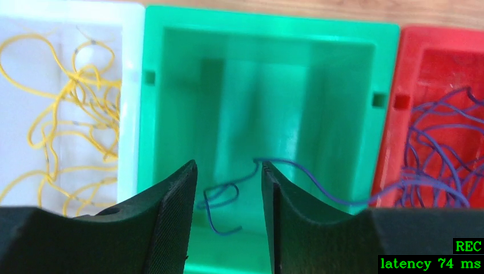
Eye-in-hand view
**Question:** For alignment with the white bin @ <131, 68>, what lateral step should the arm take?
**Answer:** left by 48 mm

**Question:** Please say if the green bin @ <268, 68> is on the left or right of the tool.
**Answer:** right

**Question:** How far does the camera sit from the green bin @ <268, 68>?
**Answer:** around 190 mm

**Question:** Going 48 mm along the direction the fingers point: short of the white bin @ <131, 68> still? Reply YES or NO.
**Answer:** NO

